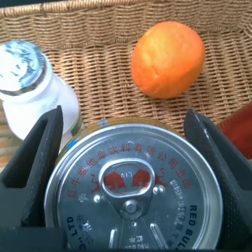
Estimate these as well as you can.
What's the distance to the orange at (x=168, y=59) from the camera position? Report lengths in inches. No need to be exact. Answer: Approx. 8 in
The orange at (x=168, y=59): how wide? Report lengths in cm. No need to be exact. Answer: Approx. 7 cm
